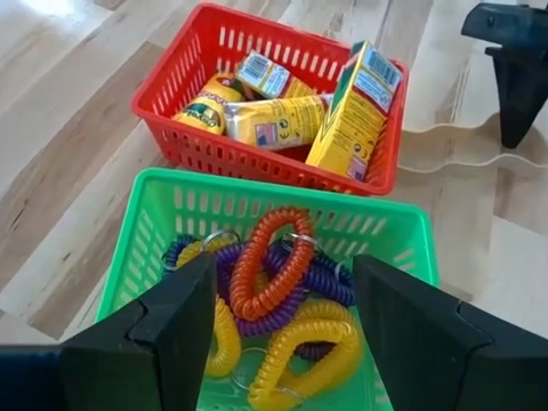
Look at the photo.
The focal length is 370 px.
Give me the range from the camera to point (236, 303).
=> 17.0 cm
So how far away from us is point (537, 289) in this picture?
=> 25.7 cm
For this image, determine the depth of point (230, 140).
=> 20.4 cm
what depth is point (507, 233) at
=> 27.6 cm
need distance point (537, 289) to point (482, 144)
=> 12.3 cm
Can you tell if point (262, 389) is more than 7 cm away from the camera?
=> yes
